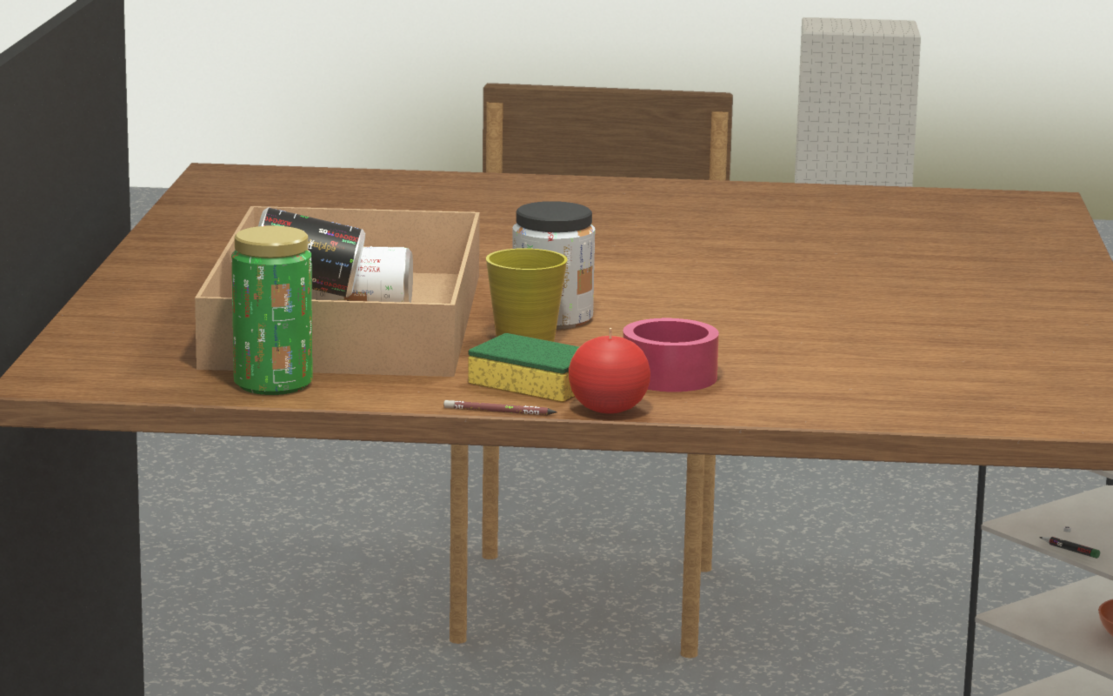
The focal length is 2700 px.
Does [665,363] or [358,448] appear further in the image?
[358,448]

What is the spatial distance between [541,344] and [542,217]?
0.20 meters

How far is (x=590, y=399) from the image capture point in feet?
8.47

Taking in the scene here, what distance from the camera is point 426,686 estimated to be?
4.26m

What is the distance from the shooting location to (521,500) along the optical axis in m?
5.08

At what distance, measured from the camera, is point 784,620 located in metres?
4.54

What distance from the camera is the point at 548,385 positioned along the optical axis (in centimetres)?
264.1

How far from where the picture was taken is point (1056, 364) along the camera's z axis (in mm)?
2791

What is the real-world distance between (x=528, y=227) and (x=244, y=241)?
0.37m

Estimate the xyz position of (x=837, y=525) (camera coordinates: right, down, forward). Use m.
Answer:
(0.519, 0.326, 4.982)

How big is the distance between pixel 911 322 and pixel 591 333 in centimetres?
35.3

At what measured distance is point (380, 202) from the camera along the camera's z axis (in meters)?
3.40

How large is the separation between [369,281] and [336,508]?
216.4 centimetres

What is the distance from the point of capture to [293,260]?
8.567ft

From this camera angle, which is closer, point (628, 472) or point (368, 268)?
point (368, 268)

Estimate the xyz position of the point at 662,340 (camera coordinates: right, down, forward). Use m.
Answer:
(0.108, -0.008, 2.752)

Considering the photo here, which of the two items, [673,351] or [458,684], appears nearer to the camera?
[673,351]
